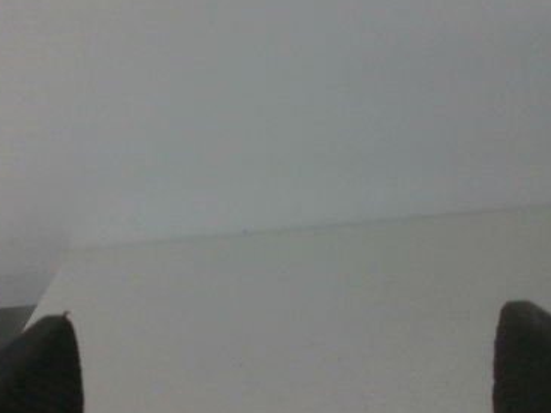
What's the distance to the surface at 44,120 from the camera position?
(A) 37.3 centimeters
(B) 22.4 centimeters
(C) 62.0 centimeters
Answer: (C)
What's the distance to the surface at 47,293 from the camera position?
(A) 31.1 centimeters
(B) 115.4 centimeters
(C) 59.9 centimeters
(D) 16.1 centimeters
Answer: (C)
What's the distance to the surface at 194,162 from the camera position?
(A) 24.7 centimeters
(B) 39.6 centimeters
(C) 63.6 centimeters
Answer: (C)
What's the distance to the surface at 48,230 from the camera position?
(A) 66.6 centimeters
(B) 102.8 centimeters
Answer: (A)
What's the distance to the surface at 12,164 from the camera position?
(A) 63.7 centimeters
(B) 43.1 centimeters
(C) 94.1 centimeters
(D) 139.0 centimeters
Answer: (A)
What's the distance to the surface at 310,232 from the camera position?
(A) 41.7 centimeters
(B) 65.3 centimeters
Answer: (B)
